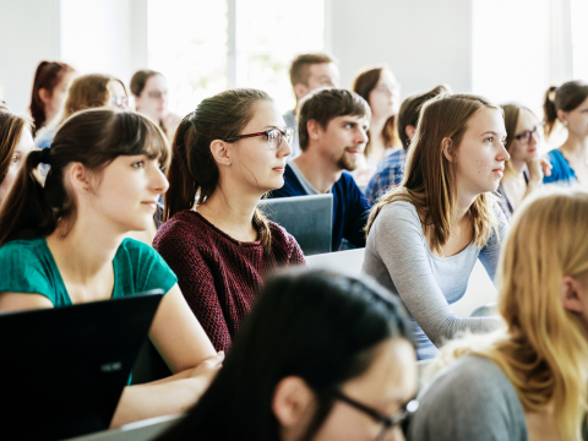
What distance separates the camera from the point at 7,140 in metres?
2.18

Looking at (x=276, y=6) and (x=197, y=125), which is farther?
(x=276, y=6)

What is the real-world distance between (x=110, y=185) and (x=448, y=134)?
109 cm

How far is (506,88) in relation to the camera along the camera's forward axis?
608cm

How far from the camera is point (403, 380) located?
33.2 inches

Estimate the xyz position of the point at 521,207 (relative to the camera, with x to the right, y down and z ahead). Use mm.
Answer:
(386, -22, 1280)

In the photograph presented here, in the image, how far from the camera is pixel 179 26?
6829 millimetres

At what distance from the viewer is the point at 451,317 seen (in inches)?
75.6

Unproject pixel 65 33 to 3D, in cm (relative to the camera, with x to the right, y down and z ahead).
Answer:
(-193, -158, 617)

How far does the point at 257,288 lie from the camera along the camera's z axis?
200 centimetres

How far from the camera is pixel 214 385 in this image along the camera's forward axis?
797 mm

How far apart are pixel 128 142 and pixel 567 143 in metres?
3.48

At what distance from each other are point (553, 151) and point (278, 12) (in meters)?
3.21

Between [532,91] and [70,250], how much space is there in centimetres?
523

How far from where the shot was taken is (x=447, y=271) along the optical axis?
2181 millimetres

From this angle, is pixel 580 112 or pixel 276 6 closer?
pixel 580 112

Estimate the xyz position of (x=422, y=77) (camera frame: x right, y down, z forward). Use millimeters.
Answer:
(1032, -1153, 6047)

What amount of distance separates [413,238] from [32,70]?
509 centimetres

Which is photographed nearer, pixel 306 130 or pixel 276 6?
pixel 306 130

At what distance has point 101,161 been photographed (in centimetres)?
155

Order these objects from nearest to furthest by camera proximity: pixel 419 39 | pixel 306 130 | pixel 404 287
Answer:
pixel 404 287
pixel 306 130
pixel 419 39

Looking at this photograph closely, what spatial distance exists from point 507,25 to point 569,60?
1.87 feet

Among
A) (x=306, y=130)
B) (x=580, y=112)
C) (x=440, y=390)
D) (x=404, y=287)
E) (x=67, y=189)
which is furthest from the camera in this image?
(x=580, y=112)
